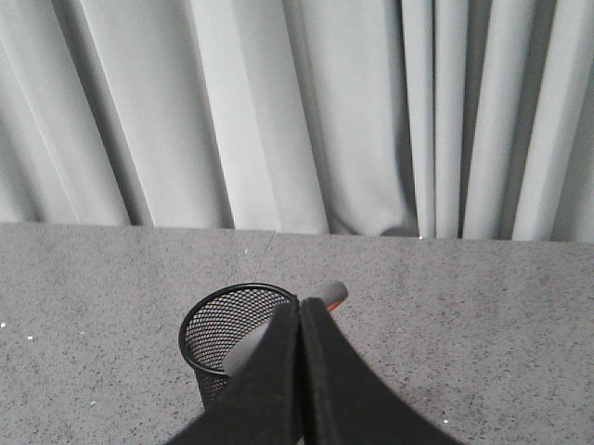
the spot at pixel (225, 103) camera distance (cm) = 53
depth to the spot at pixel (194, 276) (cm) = 53
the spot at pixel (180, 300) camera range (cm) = 49
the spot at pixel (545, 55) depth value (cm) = 47
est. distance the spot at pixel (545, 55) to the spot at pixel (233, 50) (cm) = 32
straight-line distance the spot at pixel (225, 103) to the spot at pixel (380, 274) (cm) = 26
